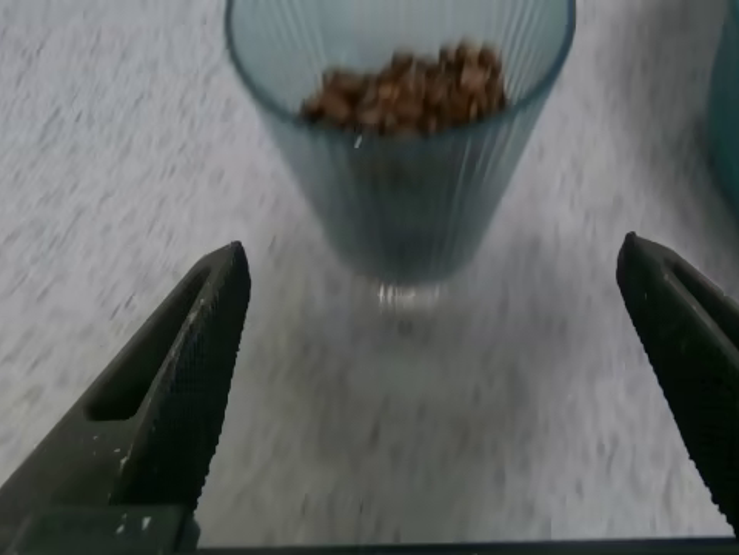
Query: Depth of the point at (407, 324) from the viewer?
Result: 20 centimetres.
Query: How far is it from the point at (588, 236) over to the point at (441, 437)?
Result: 10 centimetres.
Query: what depth is the point at (588, 236) at
Result: 21 centimetres.
Query: Of the point at (555, 171) and the point at (441, 437), which is a longer way from the camera?
Result: The point at (555, 171).
Query: depth from camera for the point at (377, 389)
Result: 19 centimetres.
Query: need distance the point at (407, 324) to the point at (10, 429)
Result: 16 centimetres.
Query: Depth of the point at (10, 429) from the viewer?
Result: 20 centimetres.
